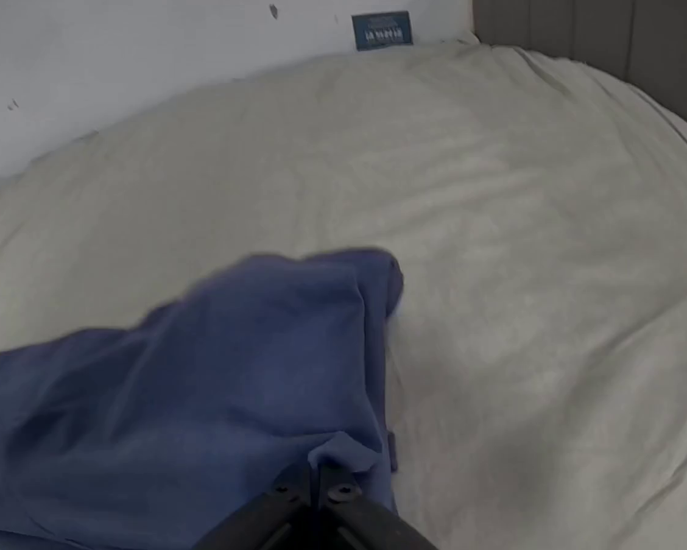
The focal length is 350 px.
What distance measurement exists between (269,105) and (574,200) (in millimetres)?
456

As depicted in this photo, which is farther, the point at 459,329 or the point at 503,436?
the point at 459,329

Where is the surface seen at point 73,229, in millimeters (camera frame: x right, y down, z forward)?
(-328, -66, 338)

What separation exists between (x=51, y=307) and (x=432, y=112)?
0.46 metres

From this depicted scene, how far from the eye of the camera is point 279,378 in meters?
0.14

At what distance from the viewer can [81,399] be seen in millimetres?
158

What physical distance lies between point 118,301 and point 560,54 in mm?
818

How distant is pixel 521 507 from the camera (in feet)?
0.36

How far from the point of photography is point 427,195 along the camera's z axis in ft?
0.87

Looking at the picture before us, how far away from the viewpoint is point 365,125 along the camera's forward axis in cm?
37.7

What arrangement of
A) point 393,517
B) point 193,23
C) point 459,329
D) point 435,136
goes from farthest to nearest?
1. point 193,23
2. point 435,136
3. point 459,329
4. point 393,517

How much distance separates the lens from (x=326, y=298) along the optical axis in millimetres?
165

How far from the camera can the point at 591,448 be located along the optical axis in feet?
0.39

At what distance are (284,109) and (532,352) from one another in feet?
1.51

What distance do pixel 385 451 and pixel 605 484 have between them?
4.15 inches

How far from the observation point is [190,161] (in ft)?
1.29

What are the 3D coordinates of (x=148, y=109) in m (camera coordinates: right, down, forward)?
(-0.546, -0.492, 0.826)

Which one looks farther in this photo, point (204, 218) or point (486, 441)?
point (204, 218)

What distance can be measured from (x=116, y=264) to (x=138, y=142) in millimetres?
393

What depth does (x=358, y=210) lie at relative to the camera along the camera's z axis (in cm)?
26.5

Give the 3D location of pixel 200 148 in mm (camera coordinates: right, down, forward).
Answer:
(-188, -175, 422)

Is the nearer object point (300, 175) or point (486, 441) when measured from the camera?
point (486, 441)

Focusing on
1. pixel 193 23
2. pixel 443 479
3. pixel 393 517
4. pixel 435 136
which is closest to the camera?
pixel 393 517
